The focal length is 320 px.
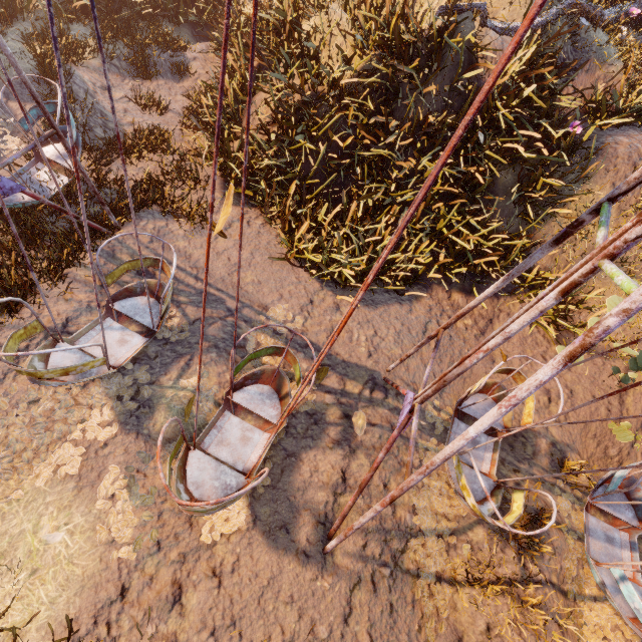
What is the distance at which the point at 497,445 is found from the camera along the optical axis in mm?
5578

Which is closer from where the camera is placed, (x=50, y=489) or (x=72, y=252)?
(x=50, y=489)

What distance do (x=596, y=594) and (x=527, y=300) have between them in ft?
18.3

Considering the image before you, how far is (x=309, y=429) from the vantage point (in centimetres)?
538

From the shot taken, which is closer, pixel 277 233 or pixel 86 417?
pixel 86 417

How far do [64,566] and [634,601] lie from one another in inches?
275

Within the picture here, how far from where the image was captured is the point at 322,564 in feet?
13.6

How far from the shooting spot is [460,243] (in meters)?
7.02

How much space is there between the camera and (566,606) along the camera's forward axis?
4.89 metres

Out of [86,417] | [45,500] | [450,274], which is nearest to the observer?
[45,500]

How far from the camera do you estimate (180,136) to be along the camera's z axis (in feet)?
30.4

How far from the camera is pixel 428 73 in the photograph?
21.8 ft

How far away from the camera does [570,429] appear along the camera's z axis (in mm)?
6832

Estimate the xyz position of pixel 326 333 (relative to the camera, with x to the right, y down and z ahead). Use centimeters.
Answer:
(11, 25, 641)

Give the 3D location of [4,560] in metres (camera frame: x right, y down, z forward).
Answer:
(-3.51, 2.66, 3.56)

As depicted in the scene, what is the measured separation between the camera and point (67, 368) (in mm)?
3838

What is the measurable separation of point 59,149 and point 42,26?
6.78m

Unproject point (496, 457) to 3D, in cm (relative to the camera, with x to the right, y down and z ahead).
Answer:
(298, 233, 546)

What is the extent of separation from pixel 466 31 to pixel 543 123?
2616mm

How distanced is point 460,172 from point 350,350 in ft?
17.4

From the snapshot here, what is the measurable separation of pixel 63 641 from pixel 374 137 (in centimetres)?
979

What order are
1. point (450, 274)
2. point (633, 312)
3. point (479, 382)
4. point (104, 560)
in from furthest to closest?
point (450, 274)
point (479, 382)
point (104, 560)
point (633, 312)

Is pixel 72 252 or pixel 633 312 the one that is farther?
pixel 72 252
